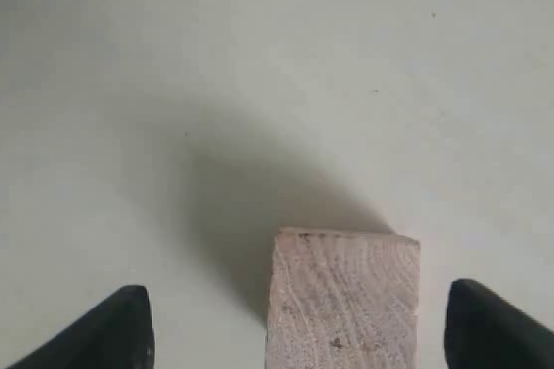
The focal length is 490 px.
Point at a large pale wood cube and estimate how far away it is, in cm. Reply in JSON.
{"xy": [344, 288], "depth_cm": 16.3}
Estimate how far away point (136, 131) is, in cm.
23.2
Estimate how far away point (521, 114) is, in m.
0.218
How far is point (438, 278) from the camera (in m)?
0.216
